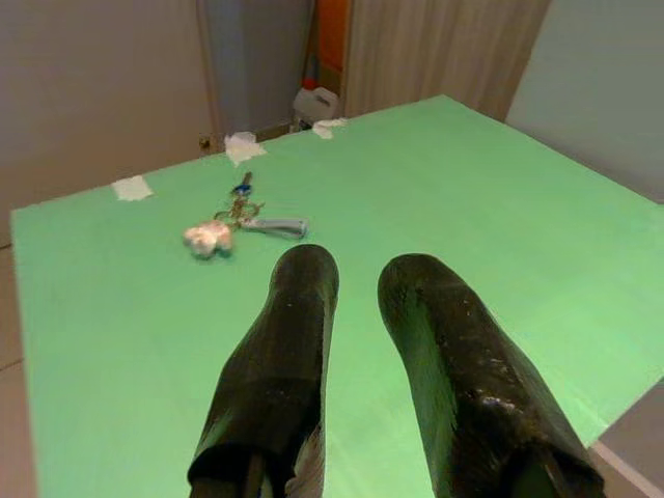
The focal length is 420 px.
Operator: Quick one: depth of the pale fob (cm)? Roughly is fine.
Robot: 37 cm.
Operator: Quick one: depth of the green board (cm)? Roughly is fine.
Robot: 33 cm.
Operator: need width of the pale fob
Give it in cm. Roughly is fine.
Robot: 4 cm.
